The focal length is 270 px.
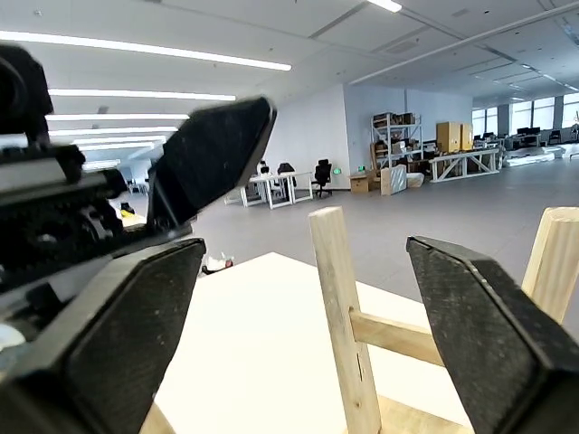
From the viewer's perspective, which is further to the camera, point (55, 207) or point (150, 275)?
point (55, 207)

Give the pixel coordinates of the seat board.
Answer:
[407, 420]

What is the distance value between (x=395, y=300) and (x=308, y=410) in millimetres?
258

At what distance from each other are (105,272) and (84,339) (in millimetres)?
20

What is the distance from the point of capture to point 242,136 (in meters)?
0.119

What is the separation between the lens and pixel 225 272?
0.762 meters

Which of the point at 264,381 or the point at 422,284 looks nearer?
the point at 422,284

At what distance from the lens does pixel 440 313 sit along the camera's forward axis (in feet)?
0.263

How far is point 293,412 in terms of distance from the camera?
314 millimetres

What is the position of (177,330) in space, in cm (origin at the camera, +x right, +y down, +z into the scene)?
(-3.7, 3.0, 8.2)

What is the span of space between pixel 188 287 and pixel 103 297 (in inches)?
1.20

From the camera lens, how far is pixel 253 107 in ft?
0.377

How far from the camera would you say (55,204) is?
0.120 meters

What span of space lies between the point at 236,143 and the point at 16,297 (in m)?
0.108

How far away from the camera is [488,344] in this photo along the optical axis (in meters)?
0.060

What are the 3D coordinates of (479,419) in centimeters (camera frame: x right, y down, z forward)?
(4.1, 4.4, 6.3)

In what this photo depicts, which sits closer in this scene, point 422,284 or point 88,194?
point 422,284

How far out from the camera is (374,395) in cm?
23.4
